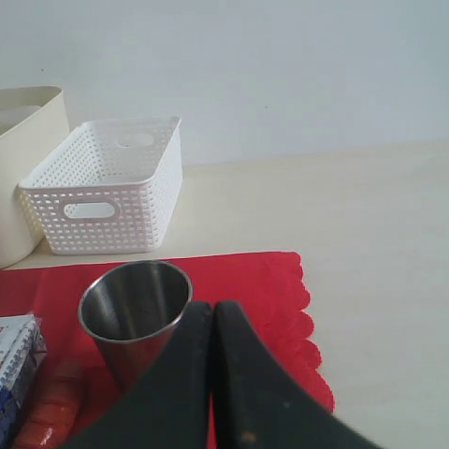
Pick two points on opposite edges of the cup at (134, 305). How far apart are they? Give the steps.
True size ~ 7.7 cm
Edges: (100, 352), (166, 262)
Apparent size = sqrt((166 - 100)**2 + (352 - 262)**2) = 112 px
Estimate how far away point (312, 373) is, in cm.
34.2
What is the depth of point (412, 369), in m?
0.342
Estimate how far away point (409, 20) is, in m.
0.602
